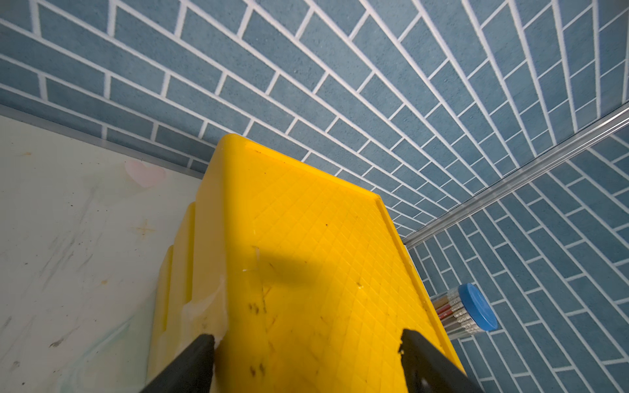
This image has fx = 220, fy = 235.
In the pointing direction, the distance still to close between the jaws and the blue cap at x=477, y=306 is 17.2 cm.
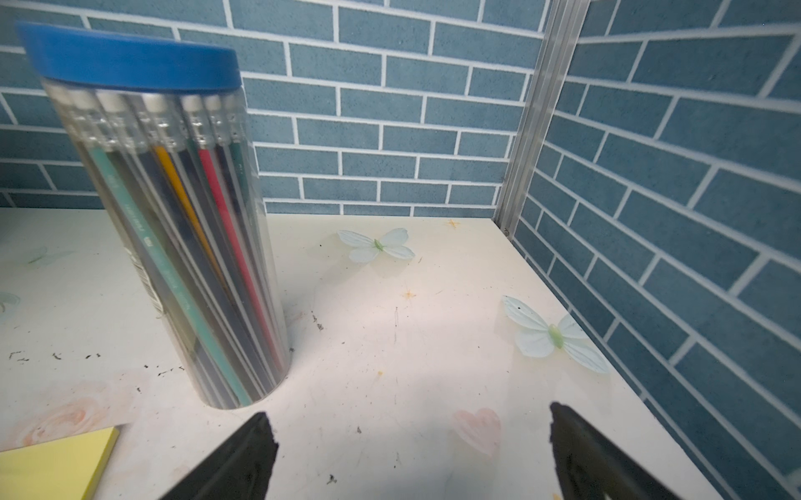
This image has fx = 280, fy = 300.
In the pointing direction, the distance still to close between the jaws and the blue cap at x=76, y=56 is 5.2 cm.
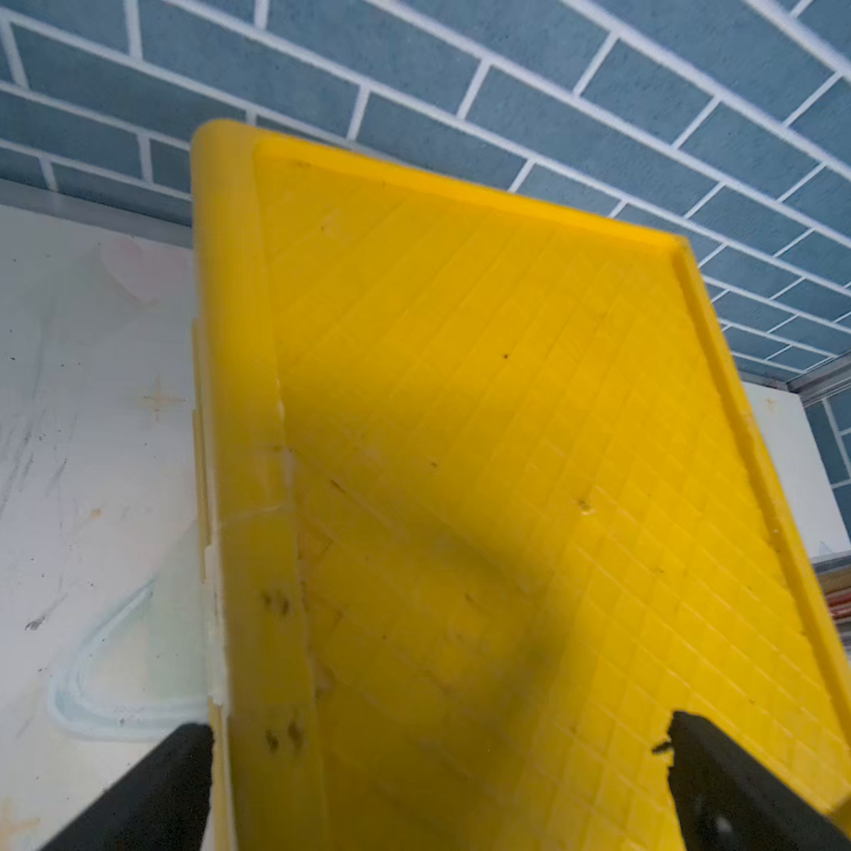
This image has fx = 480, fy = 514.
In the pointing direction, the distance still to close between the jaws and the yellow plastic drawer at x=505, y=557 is 3.1 cm.
